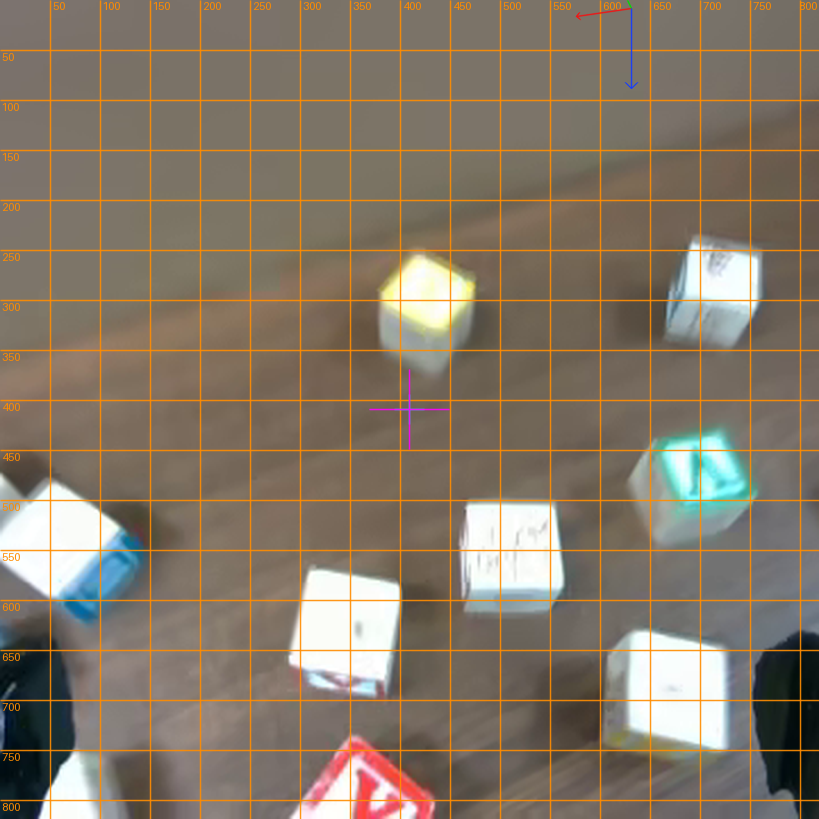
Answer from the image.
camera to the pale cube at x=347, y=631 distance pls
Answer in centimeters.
About 22.6 cm
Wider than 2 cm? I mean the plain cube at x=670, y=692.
Yes
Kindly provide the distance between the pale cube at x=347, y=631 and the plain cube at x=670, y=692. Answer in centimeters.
About 9.9 cm
